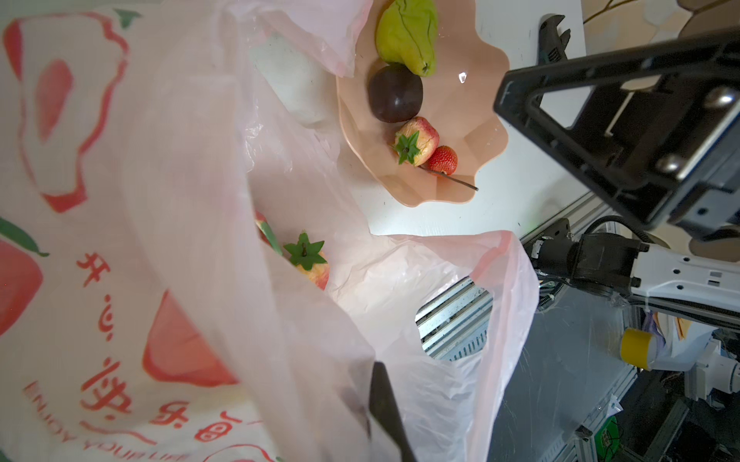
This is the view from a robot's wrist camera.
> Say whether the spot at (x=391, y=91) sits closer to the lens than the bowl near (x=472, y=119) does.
Yes
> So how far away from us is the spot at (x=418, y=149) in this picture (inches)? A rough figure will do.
13 inches
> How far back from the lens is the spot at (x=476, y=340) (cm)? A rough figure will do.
45 centimeters
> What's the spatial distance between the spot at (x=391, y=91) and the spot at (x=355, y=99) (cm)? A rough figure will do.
5 centimeters
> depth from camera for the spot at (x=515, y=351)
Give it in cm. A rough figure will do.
17 centimeters
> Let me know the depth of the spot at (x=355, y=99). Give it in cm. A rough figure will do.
32 centimeters
